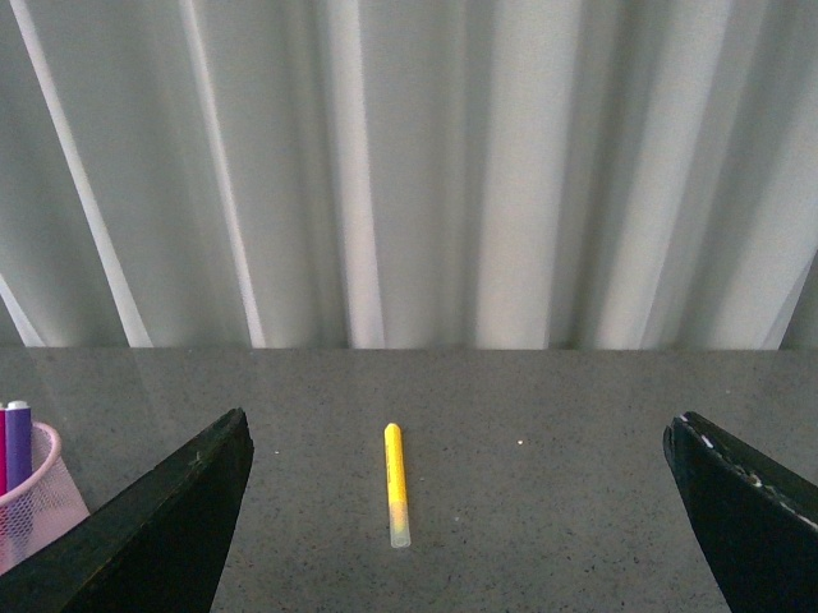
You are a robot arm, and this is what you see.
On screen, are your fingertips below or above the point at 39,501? The fingertips appear above the point at 39,501 in the frame.
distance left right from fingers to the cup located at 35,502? Maybe 268 mm to the left.
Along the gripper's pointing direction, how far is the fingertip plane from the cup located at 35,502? 160 mm.
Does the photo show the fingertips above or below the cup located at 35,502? The fingertips appear above the cup located at 35,502 in the photo.
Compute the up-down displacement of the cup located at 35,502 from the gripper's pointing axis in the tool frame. Estimate: 219 mm down.
